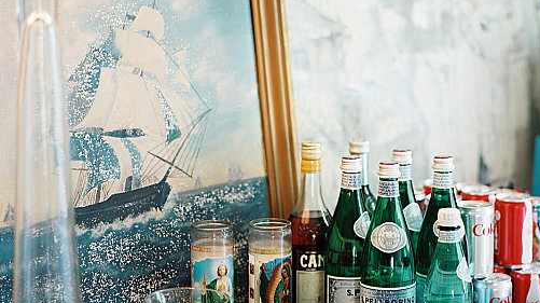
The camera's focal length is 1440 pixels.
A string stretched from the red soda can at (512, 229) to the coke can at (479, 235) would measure 11cm.
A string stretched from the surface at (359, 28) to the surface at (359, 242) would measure 48cm.
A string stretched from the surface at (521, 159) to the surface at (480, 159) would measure 13cm.
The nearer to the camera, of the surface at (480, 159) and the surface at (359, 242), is the surface at (359, 242).
